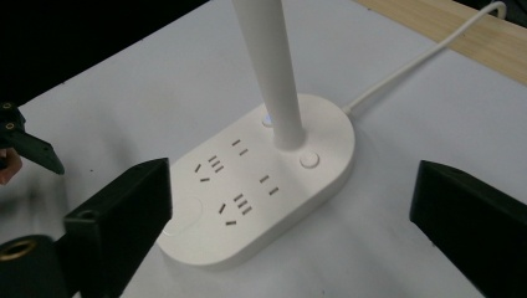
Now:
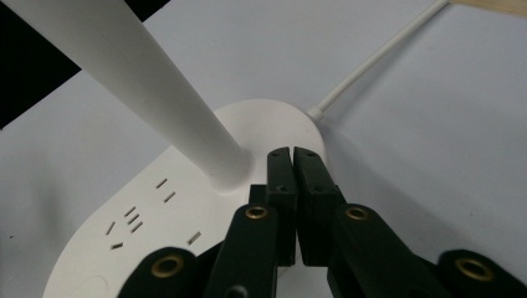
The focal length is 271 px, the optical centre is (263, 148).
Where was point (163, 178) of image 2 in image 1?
[237, 139]
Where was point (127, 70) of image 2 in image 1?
[278, 72]
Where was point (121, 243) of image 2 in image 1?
[208, 178]
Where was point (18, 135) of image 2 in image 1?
[80, 91]
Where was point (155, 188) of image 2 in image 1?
[231, 145]
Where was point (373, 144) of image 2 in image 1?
[381, 137]
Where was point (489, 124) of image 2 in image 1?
[456, 134]
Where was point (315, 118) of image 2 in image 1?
[347, 114]
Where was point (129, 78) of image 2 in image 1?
[276, 76]
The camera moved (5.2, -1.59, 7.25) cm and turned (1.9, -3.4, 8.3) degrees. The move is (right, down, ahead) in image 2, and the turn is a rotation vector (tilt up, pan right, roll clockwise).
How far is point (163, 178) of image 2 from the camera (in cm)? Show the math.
Same point in image 1: (237, 139)
Lens distortion: small
Without the rotation = (237, 139) rotated by (-1.9, 3.4, -8.3) degrees = (253, 151)
Disparity in x = 253 - 163 = 90 px
Pixels from centre = 253 - 263 = -10 px
Depth = (focal length * move right - pixels from centre * move ahead) / disparity = (271 * 5.2 - (-10) * 7.25) / 90 = (1409.2 - (-72.5)) / 90 = 1481.7 / 90 = 16.5 cm
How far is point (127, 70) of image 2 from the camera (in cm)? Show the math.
Same point in image 1: (278, 72)
Lens distortion: small
Without the rotation = (278, 72) rotated by (-1.9, 3.4, -8.3) degrees = (283, 79)
Disparity in x = 283 - 127 = 156 px
Pixels from centre = 283 - 263 = 20 px
Depth = (focal length * move right - pixels from centre * move ahead) / disparity = (271 * 5.2 - 20 * 7.25) / 156 = (1409.2 - 145) / 156 = 1264.2 / 156 = 8.1 cm
